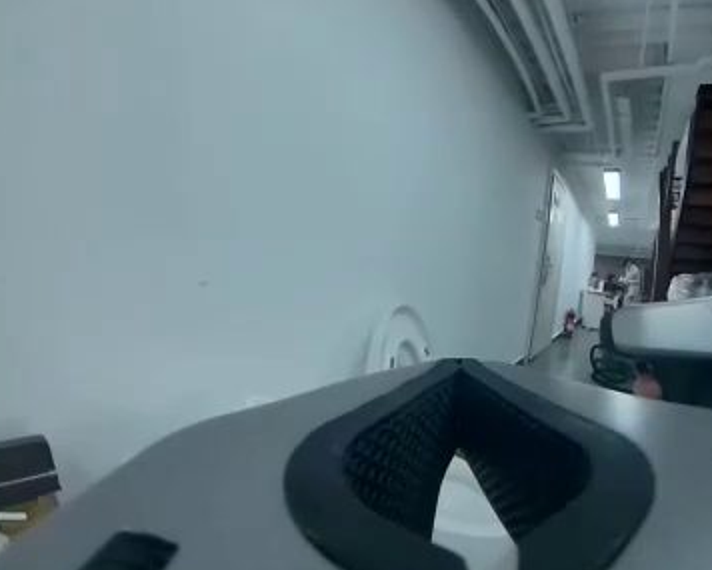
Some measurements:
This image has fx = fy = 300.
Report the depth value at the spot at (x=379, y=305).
About 120.3 centimetres.
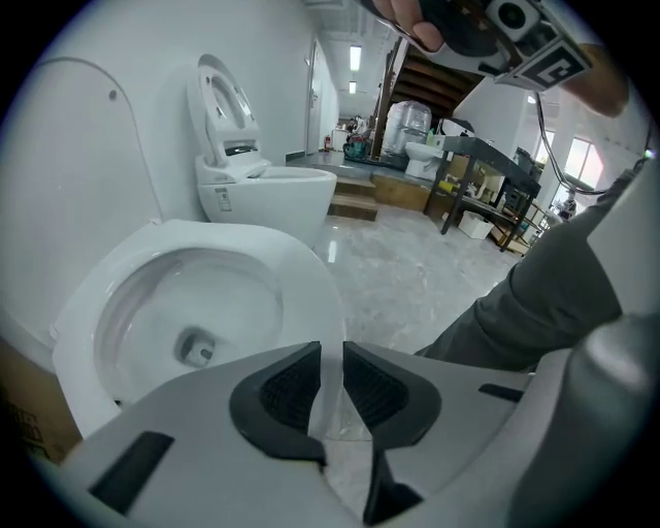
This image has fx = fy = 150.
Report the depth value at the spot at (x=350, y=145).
About 247.3 centimetres.
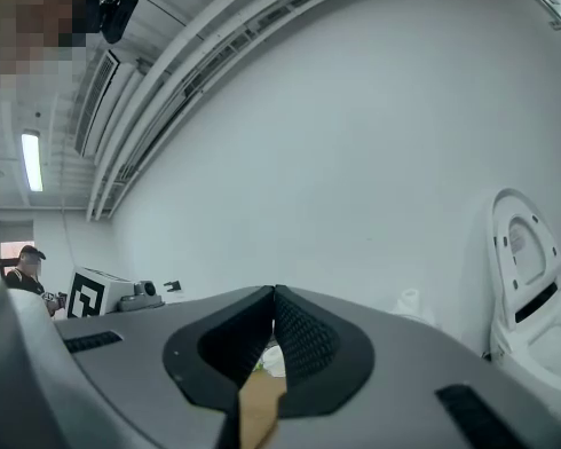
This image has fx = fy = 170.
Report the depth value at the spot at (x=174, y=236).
About 152.6 centimetres.
